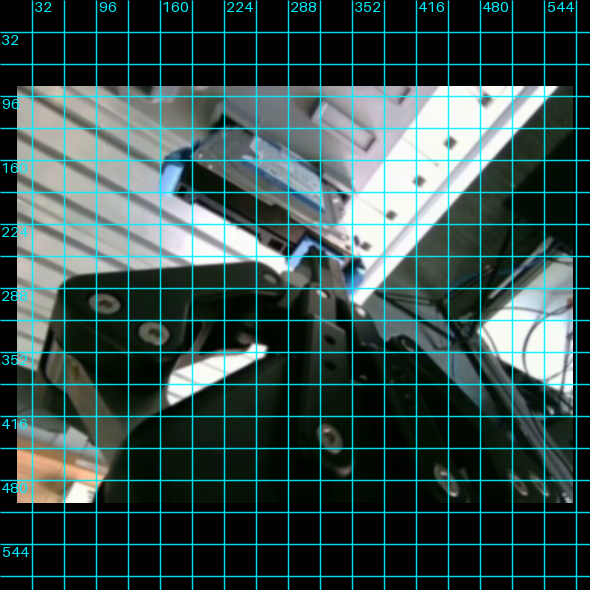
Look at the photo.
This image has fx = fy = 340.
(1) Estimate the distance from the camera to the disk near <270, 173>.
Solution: about 8.2 inches
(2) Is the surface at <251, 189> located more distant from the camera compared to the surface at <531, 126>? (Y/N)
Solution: N
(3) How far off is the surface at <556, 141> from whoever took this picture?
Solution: about 41.6 inches
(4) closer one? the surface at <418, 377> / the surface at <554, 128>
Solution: the surface at <418, 377>
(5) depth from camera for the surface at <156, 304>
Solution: about 3.2 inches
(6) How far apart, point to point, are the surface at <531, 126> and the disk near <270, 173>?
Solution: about 46.7 inches
